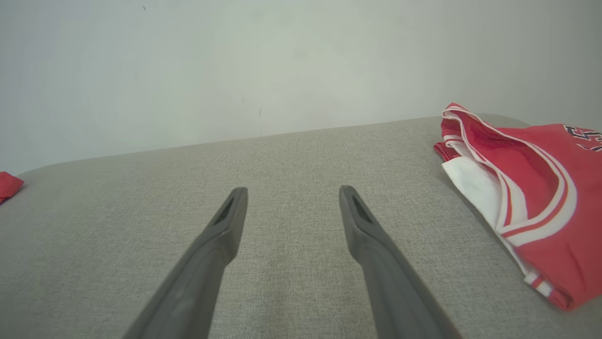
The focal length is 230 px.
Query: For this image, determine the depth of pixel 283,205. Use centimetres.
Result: 23.5 centimetres
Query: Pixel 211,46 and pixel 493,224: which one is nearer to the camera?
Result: pixel 493,224
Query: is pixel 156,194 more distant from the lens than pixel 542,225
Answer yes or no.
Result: yes
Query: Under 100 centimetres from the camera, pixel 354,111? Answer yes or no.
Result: yes
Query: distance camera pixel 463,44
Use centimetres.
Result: 46.4 centimetres
